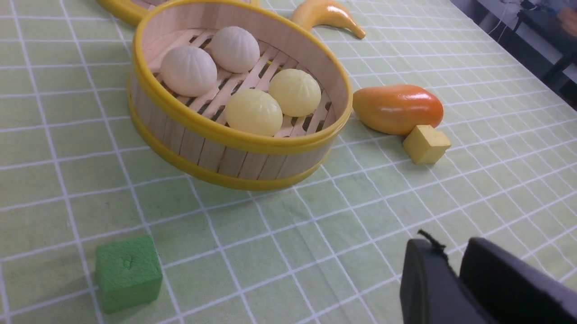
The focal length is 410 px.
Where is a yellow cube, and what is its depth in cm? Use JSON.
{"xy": [425, 143], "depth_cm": 48.7}
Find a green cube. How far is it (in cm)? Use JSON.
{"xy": [129, 272], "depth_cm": 26.0}
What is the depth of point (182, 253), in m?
0.318
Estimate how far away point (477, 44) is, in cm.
89.0
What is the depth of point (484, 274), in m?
0.099
